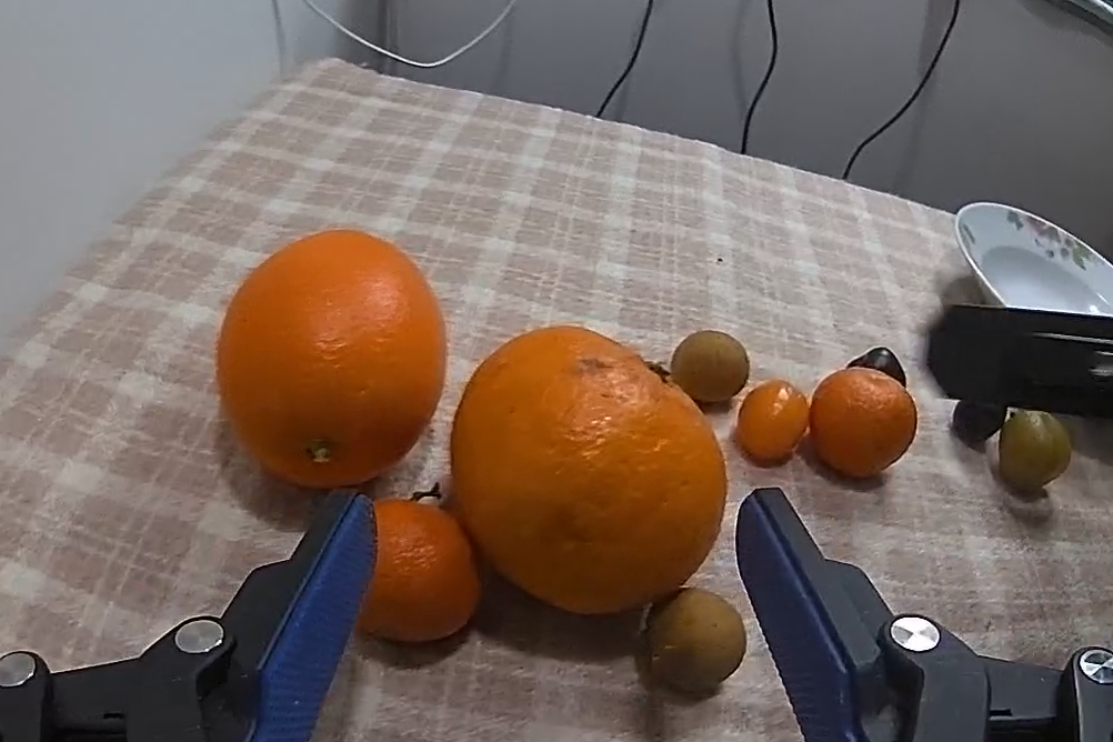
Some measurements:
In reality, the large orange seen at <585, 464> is 6.8 centimeters wide.
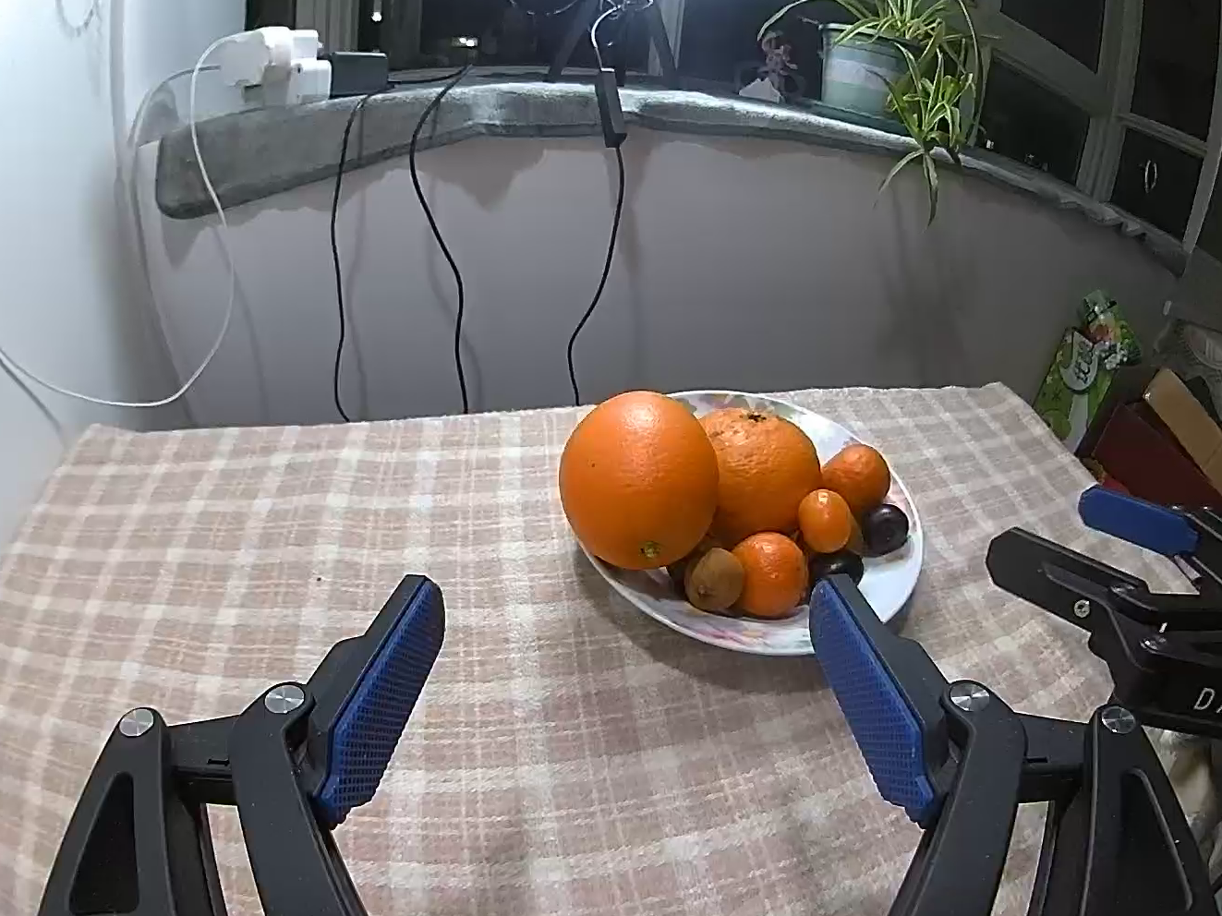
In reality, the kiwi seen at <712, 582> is 2.5 centimeters wide.
